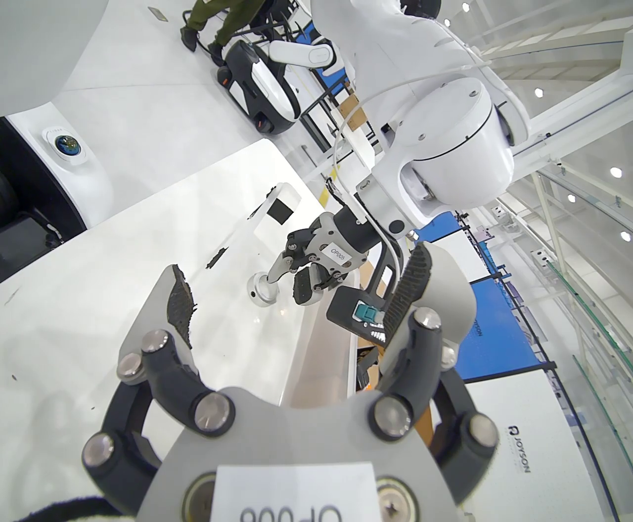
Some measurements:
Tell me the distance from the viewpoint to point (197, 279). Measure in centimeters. ~27.3 cm
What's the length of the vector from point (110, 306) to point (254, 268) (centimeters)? ~17.9 cm
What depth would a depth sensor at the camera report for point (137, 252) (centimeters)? ~23.4 cm
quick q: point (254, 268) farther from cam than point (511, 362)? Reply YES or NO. NO
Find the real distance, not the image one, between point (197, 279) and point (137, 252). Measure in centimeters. ~6.6 cm
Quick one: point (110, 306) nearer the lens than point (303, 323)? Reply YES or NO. YES
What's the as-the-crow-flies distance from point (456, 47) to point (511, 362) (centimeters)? ~341.0 cm
